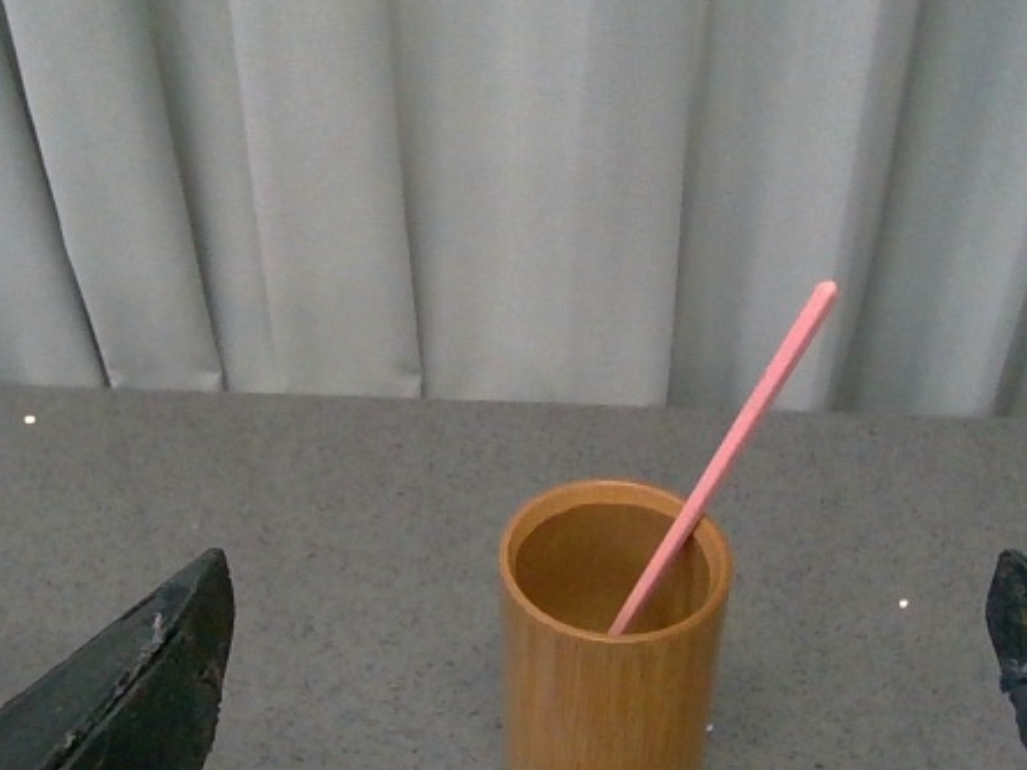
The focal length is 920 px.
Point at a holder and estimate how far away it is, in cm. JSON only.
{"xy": [614, 690], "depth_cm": 30.1}
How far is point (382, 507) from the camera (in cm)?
54.0
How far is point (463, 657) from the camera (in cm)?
44.4
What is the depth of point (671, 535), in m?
0.333
